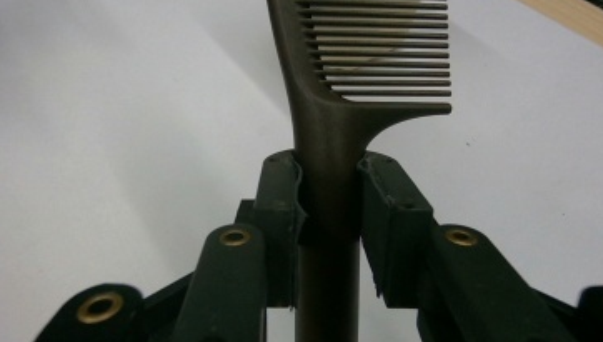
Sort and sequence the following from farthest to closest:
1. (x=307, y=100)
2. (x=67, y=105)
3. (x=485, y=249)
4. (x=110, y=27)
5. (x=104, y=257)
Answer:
(x=110, y=27), (x=67, y=105), (x=104, y=257), (x=307, y=100), (x=485, y=249)

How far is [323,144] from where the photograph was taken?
0.094 metres

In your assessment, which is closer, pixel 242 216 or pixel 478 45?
pixel 242 216

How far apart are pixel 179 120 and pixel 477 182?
0.194 meters

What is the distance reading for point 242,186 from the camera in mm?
216

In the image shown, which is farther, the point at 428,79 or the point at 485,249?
the point at 428,79

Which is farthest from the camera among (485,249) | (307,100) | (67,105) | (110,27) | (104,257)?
(110,27)

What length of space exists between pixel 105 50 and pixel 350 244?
0.262m

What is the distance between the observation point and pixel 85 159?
220 millimetres

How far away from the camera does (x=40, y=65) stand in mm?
259

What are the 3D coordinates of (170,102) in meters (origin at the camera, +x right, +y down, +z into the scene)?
(-0.090, -0.047, 0.246)

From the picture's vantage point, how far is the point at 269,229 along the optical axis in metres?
0.074

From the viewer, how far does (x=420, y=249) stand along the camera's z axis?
0.074 m

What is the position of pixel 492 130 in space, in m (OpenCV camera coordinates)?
(0.129, -0.027, 0.245)

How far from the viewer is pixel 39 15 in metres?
0.288

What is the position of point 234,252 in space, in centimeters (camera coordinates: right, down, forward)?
(-1.2, 1.5, 6.6)

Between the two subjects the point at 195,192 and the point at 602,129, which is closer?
the point at 195,192

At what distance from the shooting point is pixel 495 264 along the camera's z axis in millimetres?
63

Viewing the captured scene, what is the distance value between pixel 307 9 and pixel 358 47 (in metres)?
0.017

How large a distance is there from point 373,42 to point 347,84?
13 mm

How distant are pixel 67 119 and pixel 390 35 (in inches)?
8.94

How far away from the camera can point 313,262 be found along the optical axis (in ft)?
0.315
